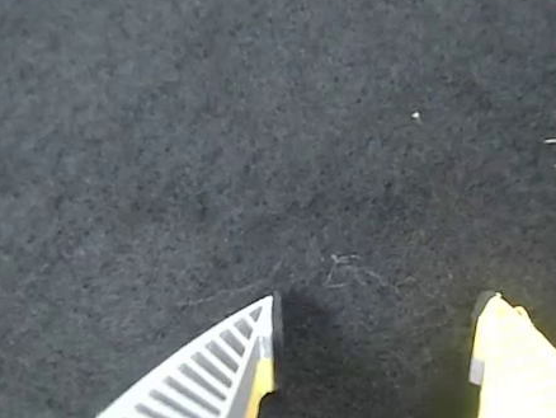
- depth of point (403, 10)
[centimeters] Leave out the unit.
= 14.8
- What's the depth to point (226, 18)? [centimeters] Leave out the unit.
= 15.5
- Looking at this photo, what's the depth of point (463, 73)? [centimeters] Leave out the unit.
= 14.7
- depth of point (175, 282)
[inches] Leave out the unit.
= 6.3
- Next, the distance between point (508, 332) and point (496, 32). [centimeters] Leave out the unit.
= 7.7
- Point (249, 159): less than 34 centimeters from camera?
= yes
